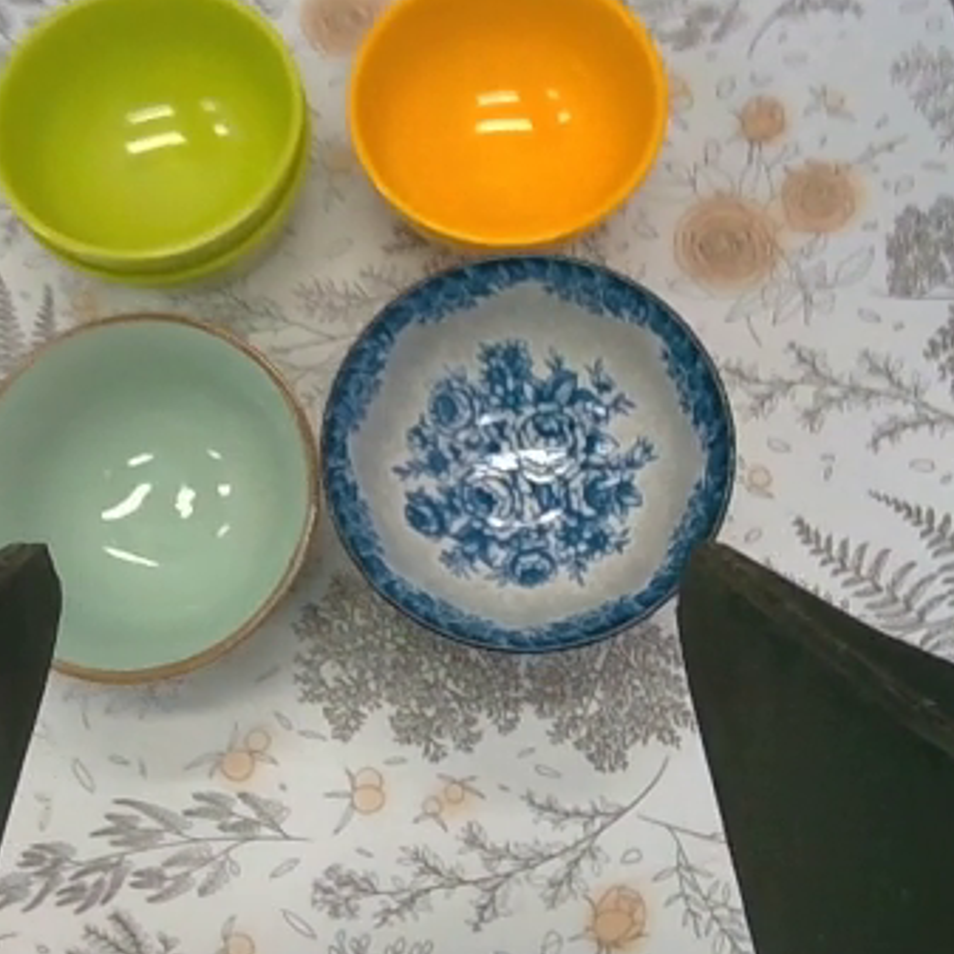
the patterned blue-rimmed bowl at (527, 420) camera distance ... 37 centimeters
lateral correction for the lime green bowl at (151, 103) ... left
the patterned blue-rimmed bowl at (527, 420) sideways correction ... 5 centimeters to the right
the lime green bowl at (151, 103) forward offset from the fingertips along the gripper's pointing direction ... 28 centimeters
